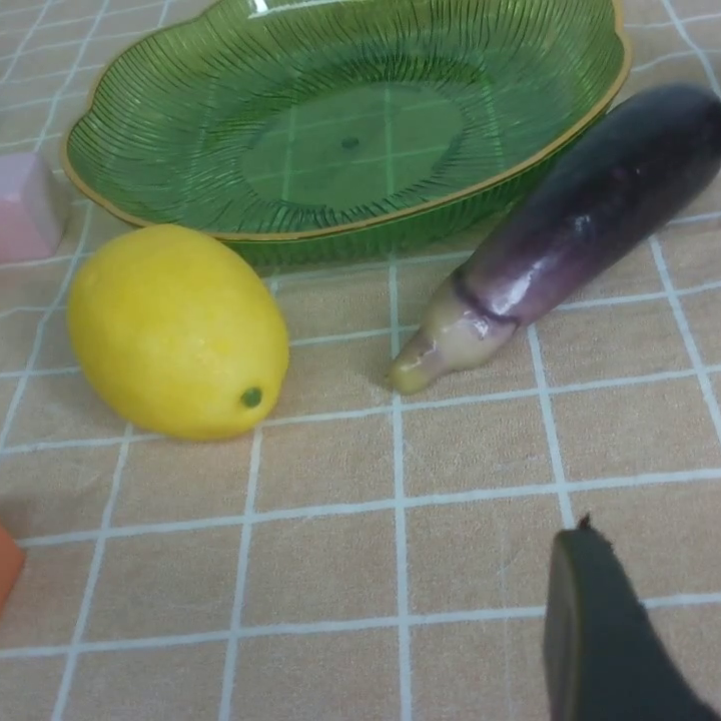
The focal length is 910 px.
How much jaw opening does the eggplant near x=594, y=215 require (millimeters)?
Roughly 36 mm.

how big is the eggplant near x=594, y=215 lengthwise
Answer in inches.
About 6 in, I think.

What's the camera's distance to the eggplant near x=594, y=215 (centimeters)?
That's 30 cm.

